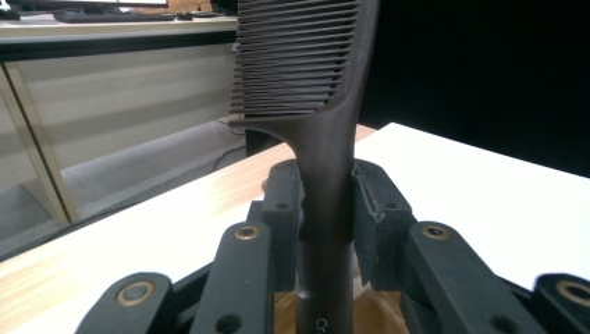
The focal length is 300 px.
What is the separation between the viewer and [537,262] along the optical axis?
244mm

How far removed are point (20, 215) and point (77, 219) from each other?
0.785 ft

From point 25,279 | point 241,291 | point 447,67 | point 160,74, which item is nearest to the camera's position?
point 241,291

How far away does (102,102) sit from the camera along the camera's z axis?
3.796 feet

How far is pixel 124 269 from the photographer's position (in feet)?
0.797

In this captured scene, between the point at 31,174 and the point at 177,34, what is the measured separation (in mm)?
737

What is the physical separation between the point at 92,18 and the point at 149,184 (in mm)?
734

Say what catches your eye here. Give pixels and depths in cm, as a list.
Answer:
- comb (324, 202): 9.3 cm

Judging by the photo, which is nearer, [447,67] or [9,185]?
[447,67]

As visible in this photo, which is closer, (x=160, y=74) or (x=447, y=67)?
(x=447, y=67)

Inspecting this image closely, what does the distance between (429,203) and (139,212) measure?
29.8cm

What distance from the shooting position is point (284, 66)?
94 millimetres

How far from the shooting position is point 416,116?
0.801m

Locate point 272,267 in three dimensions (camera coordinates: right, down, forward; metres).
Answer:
(-0.005, 0.021, 0.064)

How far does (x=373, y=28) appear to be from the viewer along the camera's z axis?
9.0cm

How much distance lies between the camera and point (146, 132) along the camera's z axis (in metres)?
1.337

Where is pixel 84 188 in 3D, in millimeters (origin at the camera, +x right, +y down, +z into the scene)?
(-990, 100, 1405)

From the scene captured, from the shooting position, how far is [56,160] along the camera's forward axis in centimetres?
110.9
